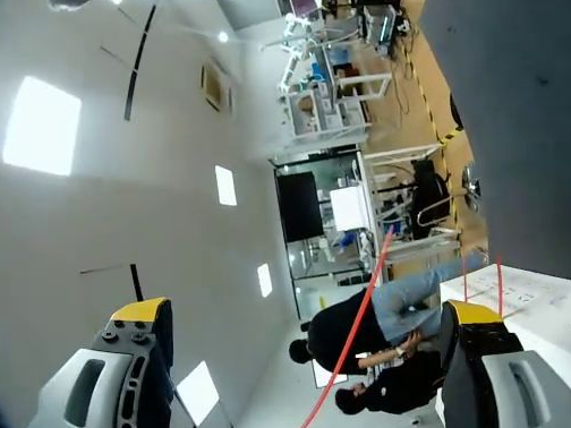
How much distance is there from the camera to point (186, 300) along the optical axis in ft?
7.490

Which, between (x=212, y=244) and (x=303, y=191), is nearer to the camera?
(x=303, y=191)

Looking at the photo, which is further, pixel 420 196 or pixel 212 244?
pixel 212 244

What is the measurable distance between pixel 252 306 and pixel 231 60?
16.072ft

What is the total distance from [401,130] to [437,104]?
105.7 centimetres

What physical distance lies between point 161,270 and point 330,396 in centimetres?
280.6

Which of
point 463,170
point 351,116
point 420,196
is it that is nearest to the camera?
point 420,196

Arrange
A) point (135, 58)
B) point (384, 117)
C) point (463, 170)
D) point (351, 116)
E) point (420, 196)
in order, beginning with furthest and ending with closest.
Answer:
point (351, 116)
point (384, 117)
point (135, 58)
point (463, 170)
point (420, 196)

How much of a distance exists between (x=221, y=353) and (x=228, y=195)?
95.07 inches

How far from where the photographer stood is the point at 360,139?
454.2 centimetres

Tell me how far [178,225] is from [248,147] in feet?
9.554

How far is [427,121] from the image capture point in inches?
69.23

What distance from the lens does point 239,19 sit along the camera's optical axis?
4104 mm

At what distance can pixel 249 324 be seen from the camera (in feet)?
11.978

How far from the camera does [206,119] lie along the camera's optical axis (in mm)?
3316

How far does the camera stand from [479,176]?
0.284m

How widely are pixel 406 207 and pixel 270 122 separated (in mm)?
3289

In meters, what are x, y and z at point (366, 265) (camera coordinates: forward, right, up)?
(1.820, 0.645, -0.423)

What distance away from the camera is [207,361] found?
2.291 meters

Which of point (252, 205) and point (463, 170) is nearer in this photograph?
point (463, 170)

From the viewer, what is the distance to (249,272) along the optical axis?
415.0cm

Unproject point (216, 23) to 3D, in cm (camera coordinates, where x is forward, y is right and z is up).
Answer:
(360.2, -153.2, 386.2)

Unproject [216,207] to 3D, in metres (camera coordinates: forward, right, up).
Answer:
(3.382, -0.999, 0.083)
